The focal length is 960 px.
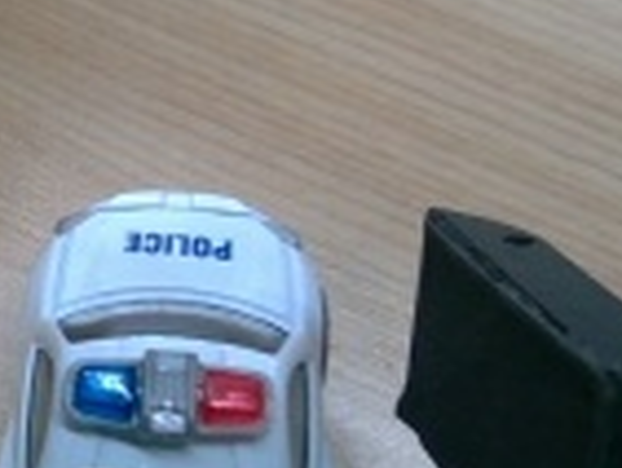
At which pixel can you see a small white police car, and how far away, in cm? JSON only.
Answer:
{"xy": [165, 465], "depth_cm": 8.9}

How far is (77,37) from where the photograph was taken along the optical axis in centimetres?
16.2

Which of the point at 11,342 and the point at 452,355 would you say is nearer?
the point at 452,355

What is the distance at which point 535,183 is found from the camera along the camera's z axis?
0.16 metres

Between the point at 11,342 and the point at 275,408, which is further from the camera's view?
the point at 11,342

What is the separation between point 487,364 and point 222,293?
0.03 m

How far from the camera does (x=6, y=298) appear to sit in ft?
0.46

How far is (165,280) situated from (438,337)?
0.089ft

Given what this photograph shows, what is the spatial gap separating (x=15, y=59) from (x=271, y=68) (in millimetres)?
44

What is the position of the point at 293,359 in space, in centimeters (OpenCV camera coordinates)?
(-0.2, 1.2, 9.5)

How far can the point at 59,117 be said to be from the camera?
6.11 inches

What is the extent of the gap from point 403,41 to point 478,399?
93mm

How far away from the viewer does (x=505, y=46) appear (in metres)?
0.17

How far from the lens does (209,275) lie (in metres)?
0.10

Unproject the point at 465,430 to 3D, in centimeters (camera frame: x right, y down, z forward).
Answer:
(1.4, 1.8, 9.4)

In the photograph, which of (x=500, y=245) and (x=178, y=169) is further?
(x=178, y=169)

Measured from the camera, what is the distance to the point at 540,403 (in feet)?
0.27

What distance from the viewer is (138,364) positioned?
0.297ft
